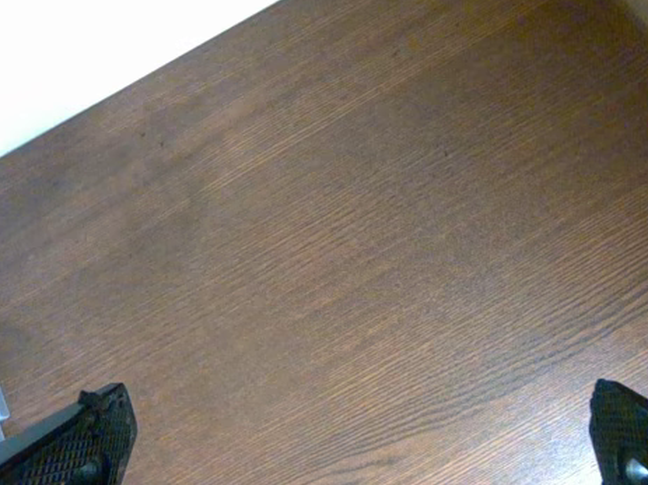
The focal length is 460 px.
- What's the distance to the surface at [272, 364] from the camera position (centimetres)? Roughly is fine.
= 38
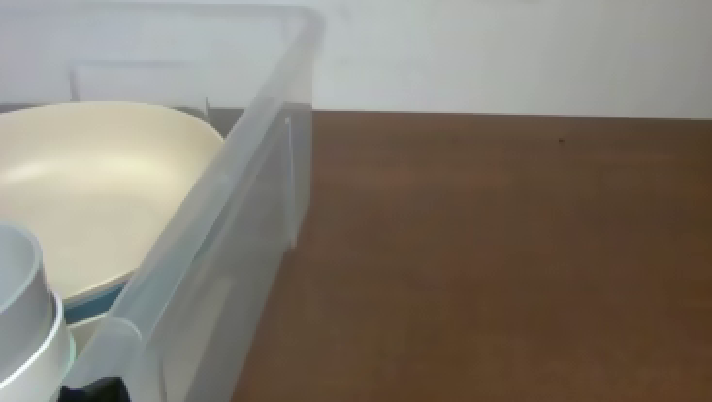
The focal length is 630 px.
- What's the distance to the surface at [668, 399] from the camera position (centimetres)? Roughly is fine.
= 30
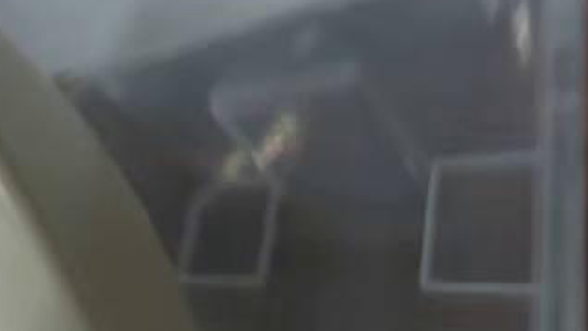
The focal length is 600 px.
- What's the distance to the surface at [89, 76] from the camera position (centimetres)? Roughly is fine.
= 62
